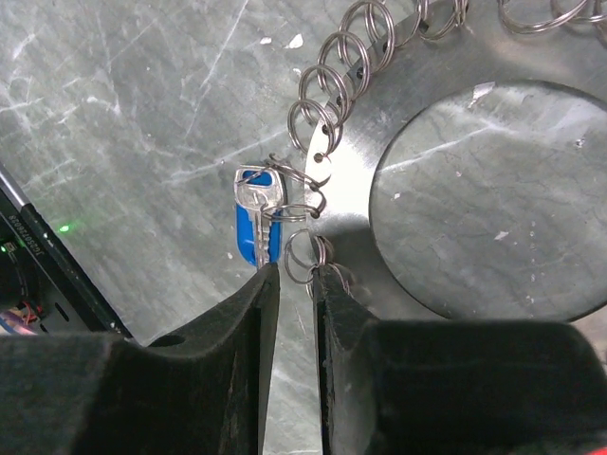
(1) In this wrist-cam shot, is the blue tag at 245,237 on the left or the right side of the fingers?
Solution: Left
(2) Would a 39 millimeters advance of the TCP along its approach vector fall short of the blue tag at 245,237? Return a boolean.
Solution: False
